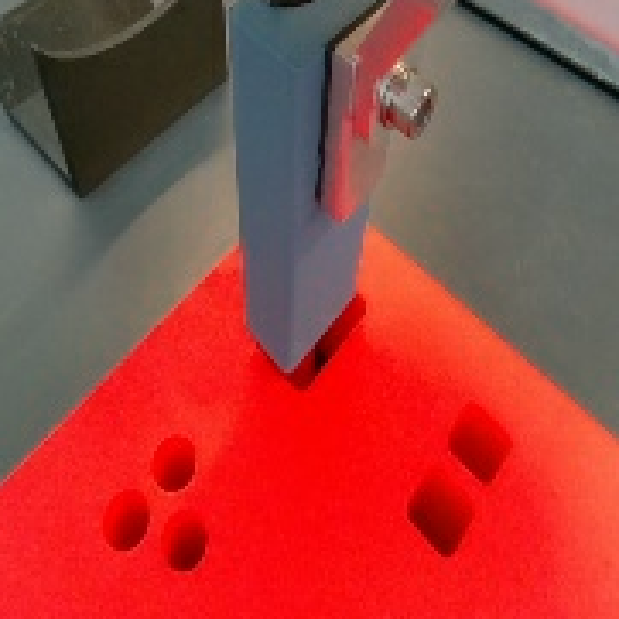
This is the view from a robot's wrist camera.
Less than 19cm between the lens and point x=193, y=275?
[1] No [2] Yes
[1]

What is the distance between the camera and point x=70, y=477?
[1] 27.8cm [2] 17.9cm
[2]

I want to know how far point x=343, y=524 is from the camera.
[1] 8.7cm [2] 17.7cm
[2]

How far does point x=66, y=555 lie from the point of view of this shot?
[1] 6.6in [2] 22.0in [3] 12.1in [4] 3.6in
[1]

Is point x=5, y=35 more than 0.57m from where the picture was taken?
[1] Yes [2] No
[2]

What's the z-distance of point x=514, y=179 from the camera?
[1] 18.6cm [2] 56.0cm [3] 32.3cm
[3]

